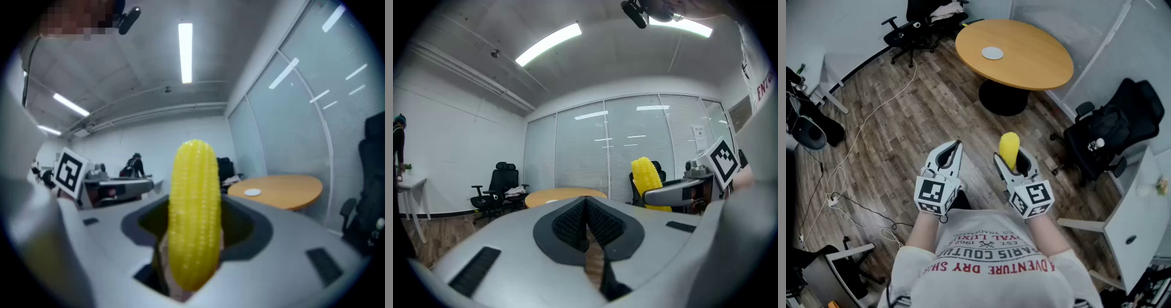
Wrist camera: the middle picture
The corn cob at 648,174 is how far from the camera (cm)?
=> 14.5 centimeters
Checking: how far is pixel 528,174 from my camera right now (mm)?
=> 2073 millimeters
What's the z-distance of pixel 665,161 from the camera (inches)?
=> 44.1 inches
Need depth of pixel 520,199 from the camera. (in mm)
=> 1554 millimeters
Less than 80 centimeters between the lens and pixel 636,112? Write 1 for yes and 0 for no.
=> 0
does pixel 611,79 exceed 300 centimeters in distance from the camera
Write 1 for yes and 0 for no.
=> 0
